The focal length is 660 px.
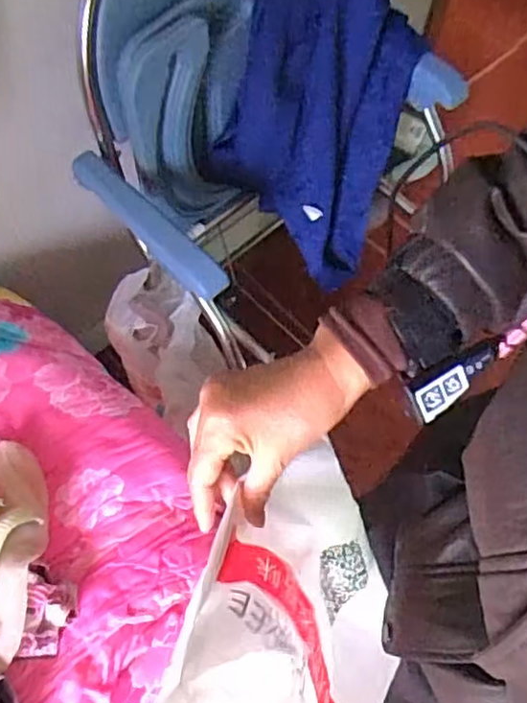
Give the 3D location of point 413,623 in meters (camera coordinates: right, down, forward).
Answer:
(0.098, 0.178, 0.413)

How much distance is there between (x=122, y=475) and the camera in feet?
2.74

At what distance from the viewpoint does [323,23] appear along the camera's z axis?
40.62 inches

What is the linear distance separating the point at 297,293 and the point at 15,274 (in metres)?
0.65

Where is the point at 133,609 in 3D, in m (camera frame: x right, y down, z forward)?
(-0.155, 0.307, 0.745)

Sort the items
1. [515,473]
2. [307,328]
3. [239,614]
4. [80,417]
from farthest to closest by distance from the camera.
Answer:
[307,328] → [80,417] → [239,614] → [515,473]

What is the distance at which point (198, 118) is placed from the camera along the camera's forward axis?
1.04 meters

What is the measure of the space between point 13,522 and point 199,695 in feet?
1.58

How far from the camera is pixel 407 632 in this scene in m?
0.41

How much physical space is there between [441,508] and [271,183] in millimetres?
819

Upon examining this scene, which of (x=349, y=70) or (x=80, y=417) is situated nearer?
(x=80, y=417)

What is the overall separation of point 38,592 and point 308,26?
851mm

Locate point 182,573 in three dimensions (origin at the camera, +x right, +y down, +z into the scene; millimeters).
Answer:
(-101, 274, 782)

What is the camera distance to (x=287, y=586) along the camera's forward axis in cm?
43.4

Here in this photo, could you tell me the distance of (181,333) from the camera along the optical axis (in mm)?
1072

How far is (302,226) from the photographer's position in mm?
1205

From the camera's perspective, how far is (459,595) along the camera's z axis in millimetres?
402

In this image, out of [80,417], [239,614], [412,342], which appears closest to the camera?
[239,614]

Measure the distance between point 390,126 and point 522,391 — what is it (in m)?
0.96

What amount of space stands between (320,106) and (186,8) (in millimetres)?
266

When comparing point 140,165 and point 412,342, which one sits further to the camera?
point 140,165

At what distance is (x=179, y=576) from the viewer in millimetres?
778

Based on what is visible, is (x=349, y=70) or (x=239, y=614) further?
(x=349, y=70)
